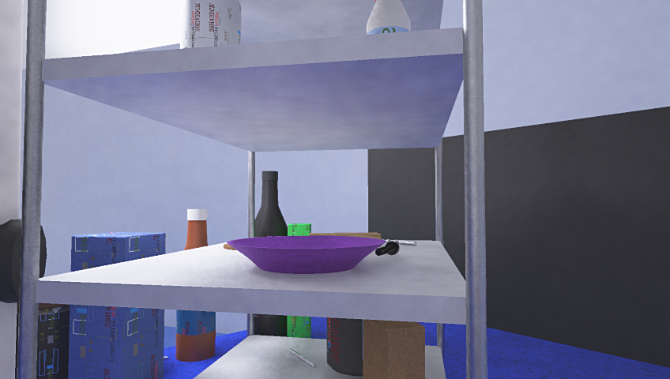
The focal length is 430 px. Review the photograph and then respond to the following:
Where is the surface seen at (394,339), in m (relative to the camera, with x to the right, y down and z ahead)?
(0.065, 0.164, 0.468)

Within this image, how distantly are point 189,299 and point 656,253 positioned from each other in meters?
0.68

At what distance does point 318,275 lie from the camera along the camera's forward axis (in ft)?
1.11

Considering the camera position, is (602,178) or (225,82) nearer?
(225,82)

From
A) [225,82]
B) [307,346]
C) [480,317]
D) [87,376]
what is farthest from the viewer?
[307,346]

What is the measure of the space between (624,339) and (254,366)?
567 mm

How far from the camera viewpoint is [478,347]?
24.9 centimetres

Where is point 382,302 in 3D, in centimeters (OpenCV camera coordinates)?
(3.0, 7.0, 26.6)

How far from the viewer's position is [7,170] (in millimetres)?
363

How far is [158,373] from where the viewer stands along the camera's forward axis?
526 mm

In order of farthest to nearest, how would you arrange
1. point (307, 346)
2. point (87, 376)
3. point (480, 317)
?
point (307, 346) → point (87, 376) → point (480, 317)

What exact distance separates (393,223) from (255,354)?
48.7cm

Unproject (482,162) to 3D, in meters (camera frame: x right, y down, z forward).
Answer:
(0.088, -0.016, 0.254)

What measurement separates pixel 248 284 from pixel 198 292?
0.109 feet

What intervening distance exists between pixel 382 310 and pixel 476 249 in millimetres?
69

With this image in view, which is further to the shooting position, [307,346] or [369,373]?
[307,346]

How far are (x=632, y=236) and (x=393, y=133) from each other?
42.7 centimetres

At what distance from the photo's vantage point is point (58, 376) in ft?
1.63

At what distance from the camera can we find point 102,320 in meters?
0.47

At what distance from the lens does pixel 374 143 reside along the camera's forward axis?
0.64 m

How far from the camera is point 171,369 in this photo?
2.021ft

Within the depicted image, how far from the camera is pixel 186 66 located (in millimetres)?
298
